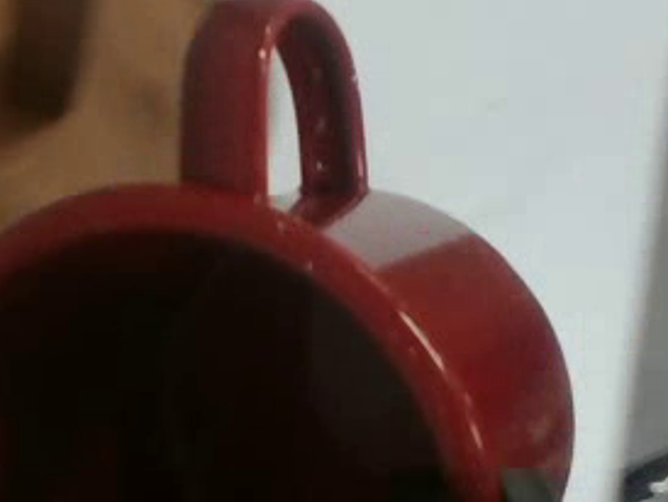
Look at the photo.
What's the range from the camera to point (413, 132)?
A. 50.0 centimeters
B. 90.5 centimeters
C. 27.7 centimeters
A.

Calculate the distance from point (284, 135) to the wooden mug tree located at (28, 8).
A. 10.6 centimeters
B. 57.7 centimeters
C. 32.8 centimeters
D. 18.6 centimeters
A.

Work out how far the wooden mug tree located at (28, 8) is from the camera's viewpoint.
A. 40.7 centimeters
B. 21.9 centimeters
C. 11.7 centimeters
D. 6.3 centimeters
A.

